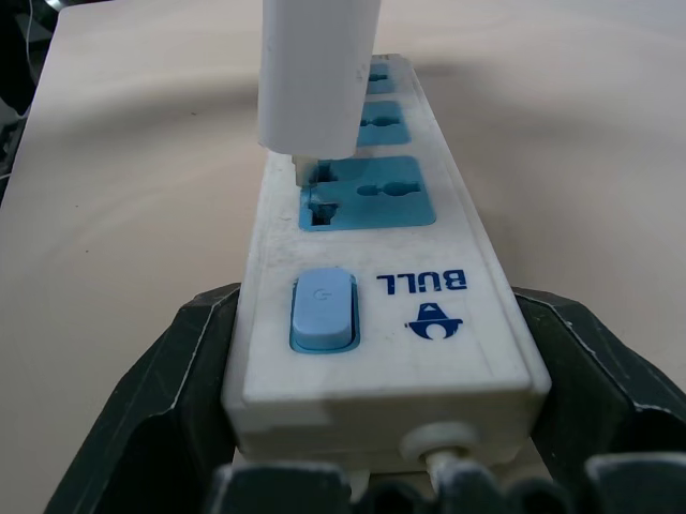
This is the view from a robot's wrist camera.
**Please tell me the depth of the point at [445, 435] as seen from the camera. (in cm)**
That's 6.8cm.

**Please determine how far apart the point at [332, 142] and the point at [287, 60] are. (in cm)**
Looks like 2.0cm.

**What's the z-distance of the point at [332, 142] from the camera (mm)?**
Maybe 84mm.

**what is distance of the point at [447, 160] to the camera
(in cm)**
It's about 11.1cm away.

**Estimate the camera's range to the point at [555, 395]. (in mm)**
Approximately 68mm.

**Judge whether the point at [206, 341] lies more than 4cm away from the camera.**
yep

